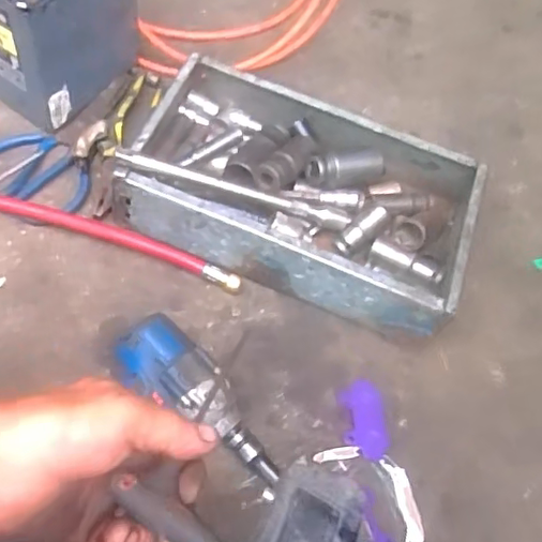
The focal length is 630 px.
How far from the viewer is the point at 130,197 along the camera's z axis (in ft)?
1.949

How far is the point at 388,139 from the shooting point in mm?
698

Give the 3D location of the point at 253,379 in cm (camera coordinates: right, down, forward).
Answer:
(-1.8, 10.4, 58.8)

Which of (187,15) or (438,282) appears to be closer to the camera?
(438,282)

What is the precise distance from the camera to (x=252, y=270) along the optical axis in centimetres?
62.3

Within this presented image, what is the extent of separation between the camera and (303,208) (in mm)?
652

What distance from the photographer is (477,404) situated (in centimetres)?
62.4

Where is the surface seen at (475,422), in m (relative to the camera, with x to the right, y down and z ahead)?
(0.194, 0.147, 0.615)

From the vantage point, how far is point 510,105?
0.859 meters

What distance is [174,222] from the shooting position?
0.605m

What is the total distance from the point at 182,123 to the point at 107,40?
0.116m

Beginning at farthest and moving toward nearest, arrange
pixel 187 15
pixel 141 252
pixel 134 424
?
pixel 187 15 > pixel 141 252 > pixel 134 424

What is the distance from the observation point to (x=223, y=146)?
668mm

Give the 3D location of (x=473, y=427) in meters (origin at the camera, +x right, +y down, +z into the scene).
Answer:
(0.192, 0.152, 0.613)

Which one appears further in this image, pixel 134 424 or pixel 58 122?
pixel 58 122

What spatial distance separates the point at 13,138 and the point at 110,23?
0.523ft

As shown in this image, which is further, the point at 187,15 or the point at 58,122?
the point at 187,15

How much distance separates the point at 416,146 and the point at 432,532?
0.389m

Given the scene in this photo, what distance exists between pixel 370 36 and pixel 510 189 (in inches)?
10.22

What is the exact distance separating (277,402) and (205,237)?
0.563 ft

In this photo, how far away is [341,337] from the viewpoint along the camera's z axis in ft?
2.066

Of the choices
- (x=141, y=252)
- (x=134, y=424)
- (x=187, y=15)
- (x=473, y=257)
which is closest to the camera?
(x=134, y=424)

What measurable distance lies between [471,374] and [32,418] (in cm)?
48.0
